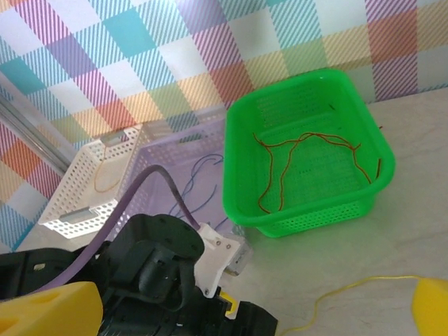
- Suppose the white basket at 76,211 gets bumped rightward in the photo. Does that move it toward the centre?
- Yes.
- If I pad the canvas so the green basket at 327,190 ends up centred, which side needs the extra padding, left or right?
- Right.
